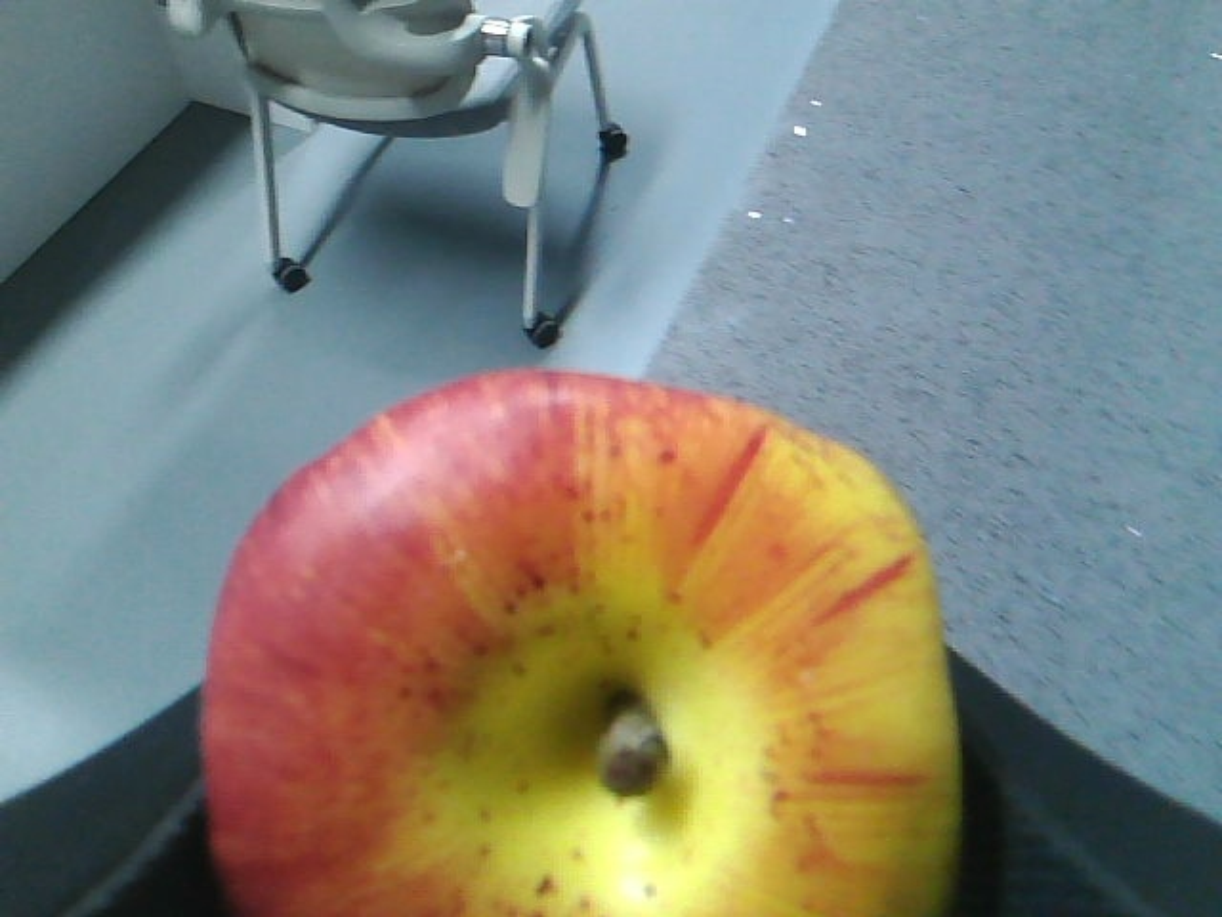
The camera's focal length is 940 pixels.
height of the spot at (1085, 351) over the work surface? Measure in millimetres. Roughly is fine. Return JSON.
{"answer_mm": 0}
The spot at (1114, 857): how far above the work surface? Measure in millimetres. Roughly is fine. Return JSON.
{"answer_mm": 357}
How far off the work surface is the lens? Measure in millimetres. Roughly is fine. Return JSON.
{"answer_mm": 428}
